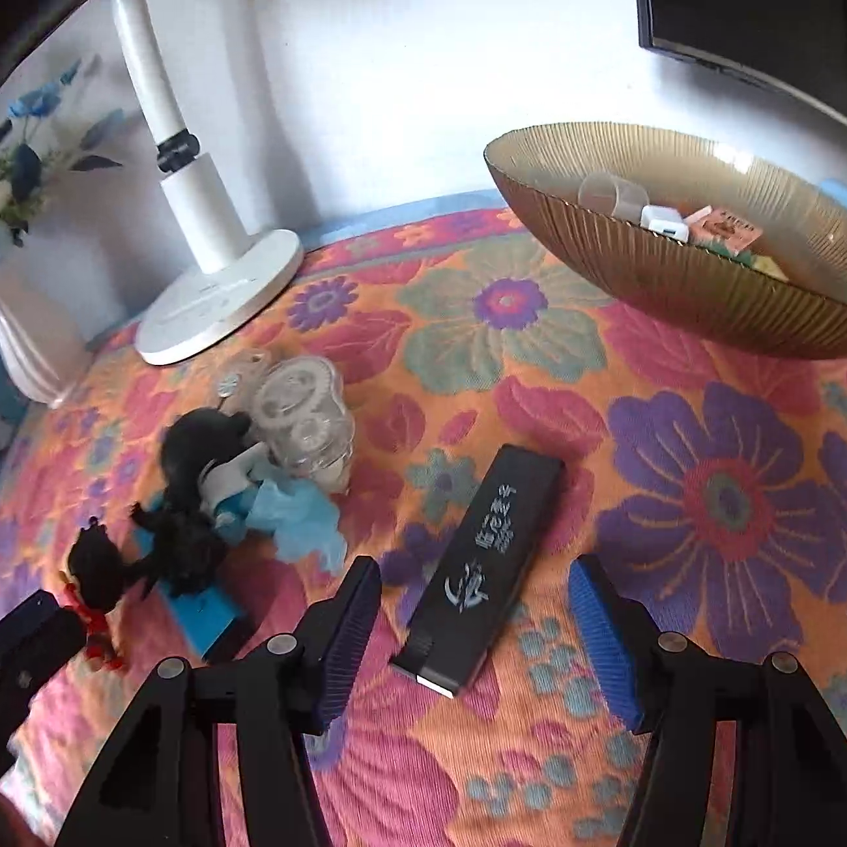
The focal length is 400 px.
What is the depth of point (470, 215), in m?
0.261
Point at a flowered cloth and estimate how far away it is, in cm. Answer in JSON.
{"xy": [771, 504], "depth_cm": 12.1}
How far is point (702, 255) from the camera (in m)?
0.094
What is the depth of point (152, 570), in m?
0.110
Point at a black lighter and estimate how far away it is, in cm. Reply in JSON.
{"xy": [464, 607], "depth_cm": 10.9}
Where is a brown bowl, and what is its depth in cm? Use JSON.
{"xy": [692, 295], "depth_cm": 11.7}
